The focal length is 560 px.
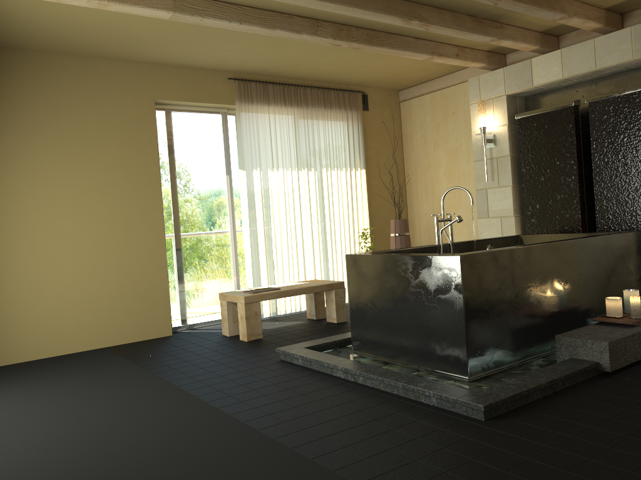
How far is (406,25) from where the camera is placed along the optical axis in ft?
14.5

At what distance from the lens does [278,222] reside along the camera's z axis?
614 centimetres

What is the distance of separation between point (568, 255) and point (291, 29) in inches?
105

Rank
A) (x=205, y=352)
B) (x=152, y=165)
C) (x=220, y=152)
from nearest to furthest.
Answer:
(x=205, y=352)
(x=152, y=165)
(x=220, y=152)

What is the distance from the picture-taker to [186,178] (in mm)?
5753

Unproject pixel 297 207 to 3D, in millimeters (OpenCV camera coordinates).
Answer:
(-258, -276, 6274)

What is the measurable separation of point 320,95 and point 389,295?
3.52 m

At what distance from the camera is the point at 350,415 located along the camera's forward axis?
9.26 feet

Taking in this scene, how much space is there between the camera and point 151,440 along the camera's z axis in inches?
105

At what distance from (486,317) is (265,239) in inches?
126

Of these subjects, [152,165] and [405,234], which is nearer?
[152,165]

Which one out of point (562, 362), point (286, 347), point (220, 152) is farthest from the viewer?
point (220, 152)

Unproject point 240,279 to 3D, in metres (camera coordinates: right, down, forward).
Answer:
(-0.88, 0.53, 6.11)

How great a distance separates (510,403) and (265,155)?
4030 mm

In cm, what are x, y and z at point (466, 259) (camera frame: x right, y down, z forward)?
(83, 16, 318)

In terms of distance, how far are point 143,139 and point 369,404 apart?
11.7ft

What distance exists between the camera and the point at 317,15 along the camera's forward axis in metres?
4.47

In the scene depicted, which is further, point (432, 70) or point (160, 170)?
point (432, 70)

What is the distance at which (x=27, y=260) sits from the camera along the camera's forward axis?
473cm

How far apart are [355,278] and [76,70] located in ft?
10.5

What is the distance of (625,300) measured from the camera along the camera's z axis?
3731 millimetres

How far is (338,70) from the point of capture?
6128 mm

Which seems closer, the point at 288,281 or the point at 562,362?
the point at 562,362
